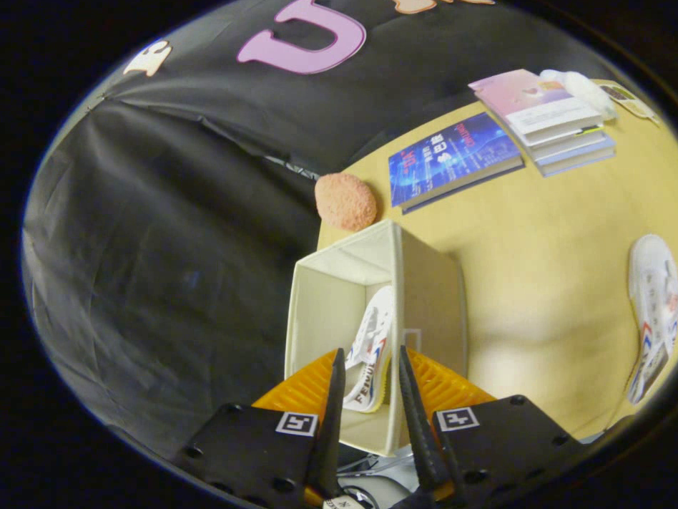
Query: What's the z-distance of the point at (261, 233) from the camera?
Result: 72.2 cm.
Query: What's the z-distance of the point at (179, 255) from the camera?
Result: 55.1 cm.
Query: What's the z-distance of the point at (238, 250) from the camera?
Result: 66.0 cm.
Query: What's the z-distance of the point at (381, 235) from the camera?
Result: 24.3 cm.
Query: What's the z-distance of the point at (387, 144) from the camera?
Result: 59.3 cm.
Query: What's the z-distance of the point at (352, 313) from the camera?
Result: 39.2 cm.
